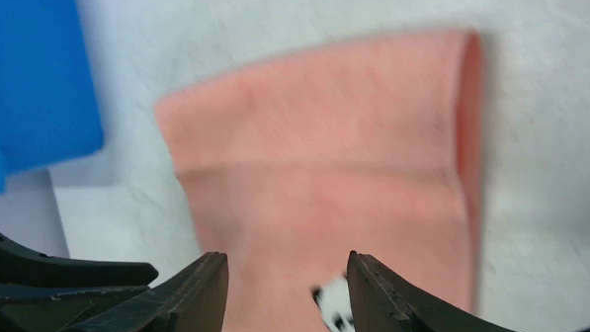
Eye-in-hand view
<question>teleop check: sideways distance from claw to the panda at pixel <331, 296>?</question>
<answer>right 3.3 cm</answer>
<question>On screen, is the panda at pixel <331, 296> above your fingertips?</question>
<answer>no</answer>
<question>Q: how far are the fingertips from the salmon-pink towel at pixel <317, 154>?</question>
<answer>12.9 cm</answer>
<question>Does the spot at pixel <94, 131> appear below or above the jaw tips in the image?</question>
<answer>above</answer>
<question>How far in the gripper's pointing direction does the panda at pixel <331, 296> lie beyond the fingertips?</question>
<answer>4.7 cm</answer>
